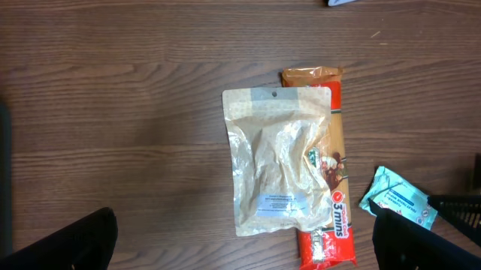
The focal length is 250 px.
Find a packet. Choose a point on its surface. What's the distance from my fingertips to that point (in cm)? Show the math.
Where the fingertips would meet: pixel (239, 222), depth: about 9.5 cm
Packet: pixel (278, 117), depth: about 37.1 cm
Ahead = object depth - fingertip depth = 37.1 - 9.5 = 27.6 cm
Right of the fingertips: about 5.6 cm
Down from the fingertips: about -6.2 cm
Distance = sqrt(ahead^2 + right^2 + down^2) = sqrt(27.6^2 + 5.6^2 + (-6.2)^2) = 28.8 cm
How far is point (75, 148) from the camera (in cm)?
35.9
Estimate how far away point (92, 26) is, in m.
0.356
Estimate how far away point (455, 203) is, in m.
0.344
